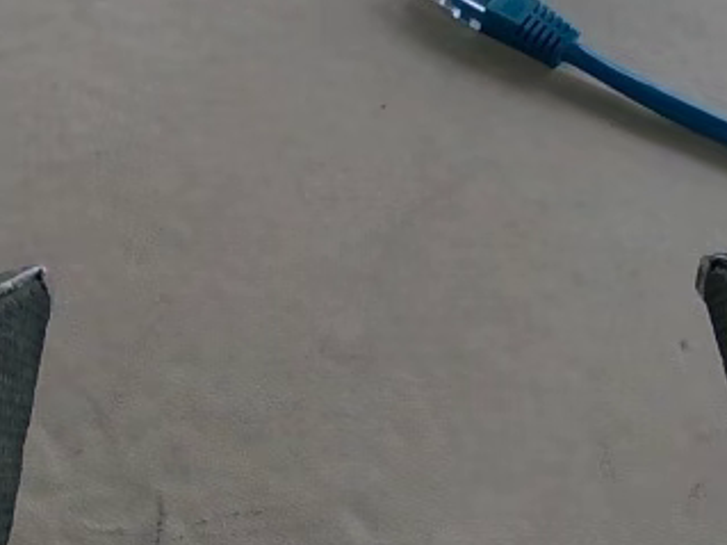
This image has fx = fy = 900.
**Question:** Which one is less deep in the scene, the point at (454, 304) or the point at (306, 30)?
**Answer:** the point at (454, 304)

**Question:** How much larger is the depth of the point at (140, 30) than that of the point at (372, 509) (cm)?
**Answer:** 4.6 cm

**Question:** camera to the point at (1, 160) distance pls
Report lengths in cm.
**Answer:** 17.1 cm

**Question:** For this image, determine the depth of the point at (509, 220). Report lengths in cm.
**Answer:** 17.9 cm

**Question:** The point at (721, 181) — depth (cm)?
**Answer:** 19.1 cm

